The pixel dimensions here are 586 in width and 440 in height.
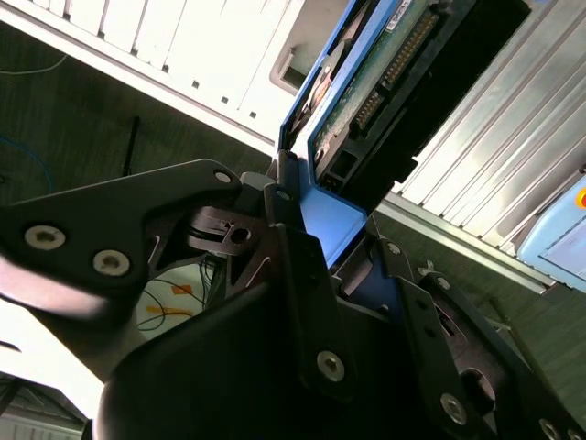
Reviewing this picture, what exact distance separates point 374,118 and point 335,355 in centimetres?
8.1

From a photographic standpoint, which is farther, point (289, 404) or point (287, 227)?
point (287, 227)

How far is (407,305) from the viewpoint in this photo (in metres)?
0.10

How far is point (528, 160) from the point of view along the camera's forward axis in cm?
50.0

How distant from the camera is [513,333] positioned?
1.57m

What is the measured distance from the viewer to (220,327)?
0.231 ft

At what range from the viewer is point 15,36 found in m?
1.17

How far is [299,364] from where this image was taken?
65mm

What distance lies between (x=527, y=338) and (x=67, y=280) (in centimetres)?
229.1

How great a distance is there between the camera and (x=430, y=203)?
53.9cm

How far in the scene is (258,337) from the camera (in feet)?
0.24

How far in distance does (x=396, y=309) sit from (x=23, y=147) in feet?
5.52

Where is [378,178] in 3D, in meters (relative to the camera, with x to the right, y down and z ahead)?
(0.031, -0.014, 0.129)

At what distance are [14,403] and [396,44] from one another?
1179mm

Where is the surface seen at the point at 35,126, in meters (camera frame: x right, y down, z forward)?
(-0.953, -0.342, 1.327)

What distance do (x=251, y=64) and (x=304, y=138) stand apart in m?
0.32

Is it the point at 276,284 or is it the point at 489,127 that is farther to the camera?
the point at 489,127

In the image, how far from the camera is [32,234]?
6.6 cm

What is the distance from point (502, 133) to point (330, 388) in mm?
518

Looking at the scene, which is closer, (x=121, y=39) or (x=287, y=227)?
(x=287, y=227)

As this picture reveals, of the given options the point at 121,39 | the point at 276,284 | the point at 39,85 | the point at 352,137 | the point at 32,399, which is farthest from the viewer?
the point at 39,85

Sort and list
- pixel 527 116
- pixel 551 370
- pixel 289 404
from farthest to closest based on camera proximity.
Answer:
1. pixel 551 370
2. pixel 527 116
3. pixel 289 404

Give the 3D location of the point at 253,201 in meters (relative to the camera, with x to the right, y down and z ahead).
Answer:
(-0.013, -0.005, 0.117)
